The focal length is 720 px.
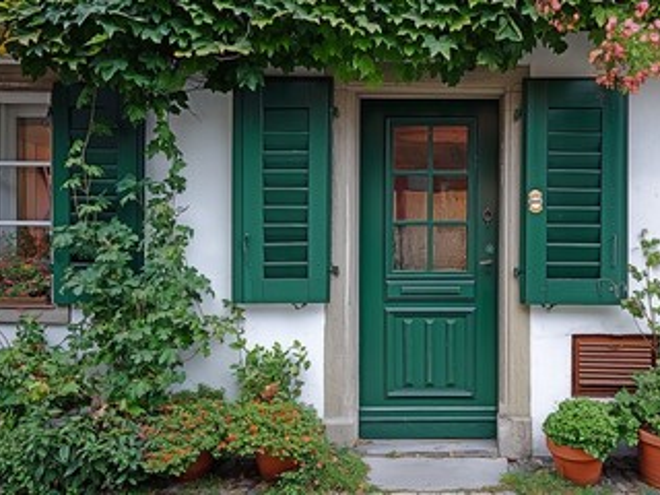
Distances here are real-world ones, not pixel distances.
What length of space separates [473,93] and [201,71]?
1.63 metres

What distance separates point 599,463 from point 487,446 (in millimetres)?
843

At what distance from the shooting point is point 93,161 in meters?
4.64

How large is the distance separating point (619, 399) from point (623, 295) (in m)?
0.62

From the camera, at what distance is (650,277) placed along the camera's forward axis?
417 cm

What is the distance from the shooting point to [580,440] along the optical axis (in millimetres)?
3728

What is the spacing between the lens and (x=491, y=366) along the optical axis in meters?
4.61

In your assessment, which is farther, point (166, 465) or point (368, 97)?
point (368, 97)

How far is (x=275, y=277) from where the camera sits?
4427 millimetres

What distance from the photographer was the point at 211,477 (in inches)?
168

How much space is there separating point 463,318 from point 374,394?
0.77 meters

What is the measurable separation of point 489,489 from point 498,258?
1441 mm

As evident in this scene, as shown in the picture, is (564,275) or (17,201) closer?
(564,275)

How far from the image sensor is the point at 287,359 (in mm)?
4416

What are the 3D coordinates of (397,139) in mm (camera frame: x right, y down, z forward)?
(448, -714, 4720)

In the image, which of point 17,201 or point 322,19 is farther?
point 17,201

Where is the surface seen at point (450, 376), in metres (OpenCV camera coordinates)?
(0.79, 0.85, 4.65)

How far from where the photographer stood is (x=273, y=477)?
162 inches

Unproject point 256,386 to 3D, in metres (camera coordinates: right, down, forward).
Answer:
(-0.41, 0.81, 4.30)

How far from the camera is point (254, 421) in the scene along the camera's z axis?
3995mm

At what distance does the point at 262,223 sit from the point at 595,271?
2.02 meters
